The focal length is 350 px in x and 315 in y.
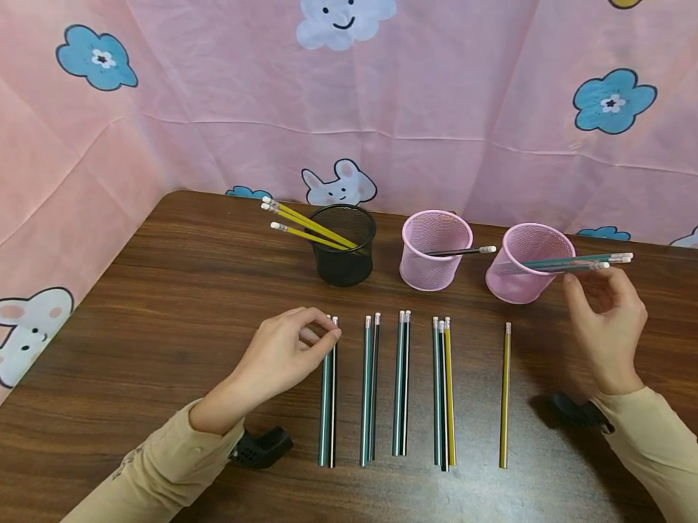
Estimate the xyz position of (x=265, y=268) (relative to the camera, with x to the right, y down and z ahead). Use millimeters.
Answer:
(-121, 11, 536)

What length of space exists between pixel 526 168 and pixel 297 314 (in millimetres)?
365

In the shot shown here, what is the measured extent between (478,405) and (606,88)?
16.67 inches

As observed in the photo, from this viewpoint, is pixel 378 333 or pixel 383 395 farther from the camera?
pixel 378 333

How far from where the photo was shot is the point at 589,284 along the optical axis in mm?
368

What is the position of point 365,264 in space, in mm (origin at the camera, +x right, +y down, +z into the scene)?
(24, 4, 511)

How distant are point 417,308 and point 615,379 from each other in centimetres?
24.0

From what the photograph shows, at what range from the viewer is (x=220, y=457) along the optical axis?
0.311m

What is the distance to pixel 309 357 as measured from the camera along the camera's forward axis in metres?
0.343

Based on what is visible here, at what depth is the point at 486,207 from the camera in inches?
20.96

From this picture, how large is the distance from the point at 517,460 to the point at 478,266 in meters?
0.278

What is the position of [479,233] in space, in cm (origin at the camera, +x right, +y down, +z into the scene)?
(22.4, -5.5, 58.0)

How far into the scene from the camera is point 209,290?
51.2cm

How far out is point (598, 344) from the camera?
12.11 inches

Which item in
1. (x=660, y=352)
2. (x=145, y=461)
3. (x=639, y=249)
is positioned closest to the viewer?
(x=145, y=461)

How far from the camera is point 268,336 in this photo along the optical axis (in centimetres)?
34.3

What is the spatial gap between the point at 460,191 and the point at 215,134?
1.223ft

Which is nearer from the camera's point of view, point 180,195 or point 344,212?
point 344,212

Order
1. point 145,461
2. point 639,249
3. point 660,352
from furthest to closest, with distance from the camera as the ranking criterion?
point 639,249
point 660,352
point 145,461

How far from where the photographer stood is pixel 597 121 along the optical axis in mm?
382

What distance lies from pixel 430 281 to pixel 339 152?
0.242m

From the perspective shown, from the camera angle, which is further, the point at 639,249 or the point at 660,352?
the point at 639,249

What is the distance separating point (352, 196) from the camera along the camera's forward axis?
1.905ft
